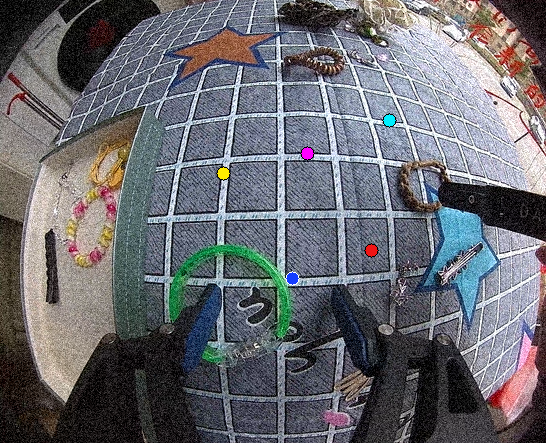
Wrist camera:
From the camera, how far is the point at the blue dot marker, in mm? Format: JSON {"estimate_mm": 132}
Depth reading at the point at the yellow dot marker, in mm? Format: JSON {"estimate_mm": 145}
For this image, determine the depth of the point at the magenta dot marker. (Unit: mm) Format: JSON {"estimate_mm": 146}
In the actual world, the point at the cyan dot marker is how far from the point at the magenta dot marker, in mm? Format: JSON {"estimate_mm": 95}
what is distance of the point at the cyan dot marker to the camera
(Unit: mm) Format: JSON {"estimate_mm": 154}
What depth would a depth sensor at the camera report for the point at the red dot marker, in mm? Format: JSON {"estimate_mm": 133}
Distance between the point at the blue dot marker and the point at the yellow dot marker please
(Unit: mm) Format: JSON {"estimate_mm": 88}
